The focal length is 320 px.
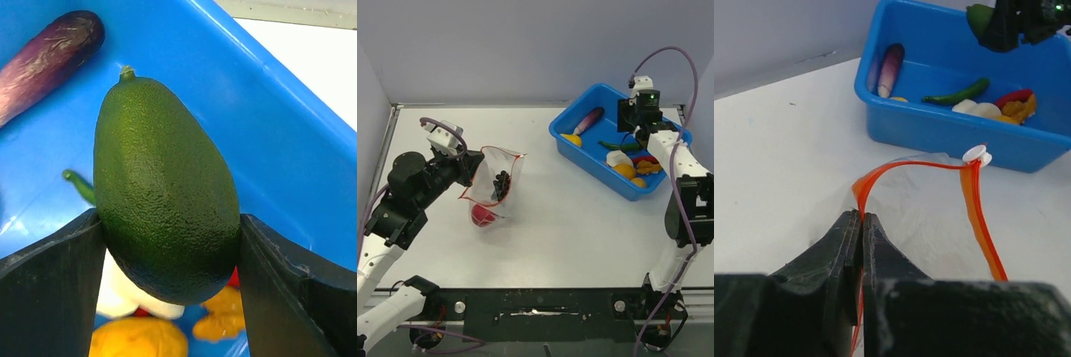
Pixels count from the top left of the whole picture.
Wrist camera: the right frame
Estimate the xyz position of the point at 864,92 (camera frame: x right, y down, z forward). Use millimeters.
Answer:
(-42, -127, 479)

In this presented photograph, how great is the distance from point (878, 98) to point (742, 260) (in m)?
0.301

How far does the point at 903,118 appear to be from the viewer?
1.673 feet

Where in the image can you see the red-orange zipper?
[980, 216]

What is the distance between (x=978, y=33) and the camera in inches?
20.58

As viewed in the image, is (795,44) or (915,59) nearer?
(795,44)

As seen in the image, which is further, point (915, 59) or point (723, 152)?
point (915, 59)

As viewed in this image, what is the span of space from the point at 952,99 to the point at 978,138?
0.165 metres

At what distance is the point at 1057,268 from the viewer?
516 mm

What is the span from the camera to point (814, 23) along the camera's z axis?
641 millimetres

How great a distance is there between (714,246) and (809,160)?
19.8 cm

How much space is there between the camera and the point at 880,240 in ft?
0.347

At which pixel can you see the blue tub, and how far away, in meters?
(969, 134), 0.523 meters

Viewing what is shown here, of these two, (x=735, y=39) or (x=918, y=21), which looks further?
(x=918, y=21)

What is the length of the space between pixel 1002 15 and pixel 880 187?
0.308 metres

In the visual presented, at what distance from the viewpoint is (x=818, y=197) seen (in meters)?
0.508

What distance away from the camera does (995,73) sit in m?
0.732

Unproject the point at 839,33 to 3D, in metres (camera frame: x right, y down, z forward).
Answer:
(-0.116, -0.313, 0.693)

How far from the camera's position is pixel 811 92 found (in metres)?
0.633
